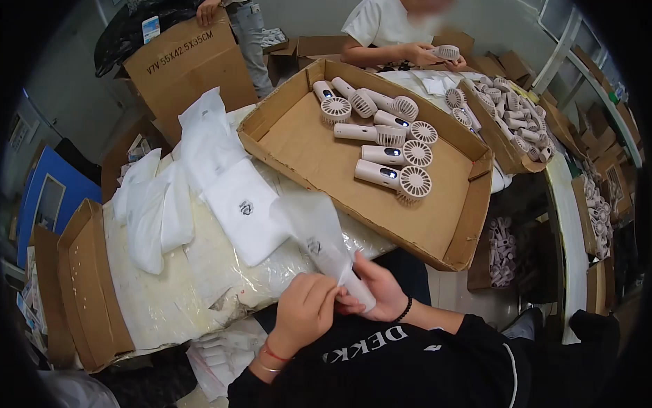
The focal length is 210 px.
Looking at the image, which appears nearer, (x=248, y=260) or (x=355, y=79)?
(x=248, y=260)

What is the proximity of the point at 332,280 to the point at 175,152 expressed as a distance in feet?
1.610

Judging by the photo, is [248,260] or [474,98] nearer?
[248,260]

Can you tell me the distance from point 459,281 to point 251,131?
124.6 centimetres

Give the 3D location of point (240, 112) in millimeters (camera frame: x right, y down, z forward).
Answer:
(-209, -228, 463)

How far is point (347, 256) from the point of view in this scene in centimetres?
29.4

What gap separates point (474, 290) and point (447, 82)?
3.276 ft

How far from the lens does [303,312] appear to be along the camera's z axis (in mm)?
233

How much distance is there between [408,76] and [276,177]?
506 millimetres

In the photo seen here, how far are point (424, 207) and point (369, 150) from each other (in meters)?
0.149

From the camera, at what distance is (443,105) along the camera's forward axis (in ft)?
1.619

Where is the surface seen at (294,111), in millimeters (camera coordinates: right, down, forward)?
(-70, -207, 443)

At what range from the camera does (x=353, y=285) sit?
282mm

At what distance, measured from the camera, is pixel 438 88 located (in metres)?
0.512

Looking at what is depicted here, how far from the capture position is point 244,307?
0.313 metres

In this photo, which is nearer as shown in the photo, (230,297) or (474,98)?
(230,297)

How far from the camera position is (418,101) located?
40.2 centimetres

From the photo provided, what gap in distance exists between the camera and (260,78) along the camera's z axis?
1.006m

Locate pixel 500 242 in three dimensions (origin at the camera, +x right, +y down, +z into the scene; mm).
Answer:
(921, 187, 830)

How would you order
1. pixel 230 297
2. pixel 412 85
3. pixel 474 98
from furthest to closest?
pixel 412 85, pixel 474 98, pixel 230 297

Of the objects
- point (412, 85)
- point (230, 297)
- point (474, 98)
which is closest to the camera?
point (230, 297)

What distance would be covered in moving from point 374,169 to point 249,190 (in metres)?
0.229

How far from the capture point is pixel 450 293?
979mm
